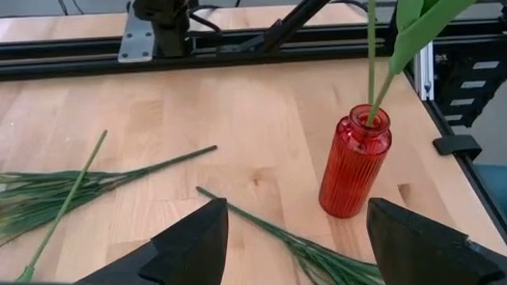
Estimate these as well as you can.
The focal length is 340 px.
> camera view, up or down, to get the fingers pointed at the stem @ (391, 75)
up
> Is the vase @ (361, 141) positioned to the left or right of the gripper in this frame?
right
> Please estimate how far the vase @ (361, 141) lies ahead of the gripper tips along its pointing axis. (Unit: cm)
18.5cm
> The stem @ (391, 75): how far in front of the fingers, along the direction the hand points in cm?
13.0cm
> Say whether the arm needs to shift left or right to align with the stem @ (391, 75).
right
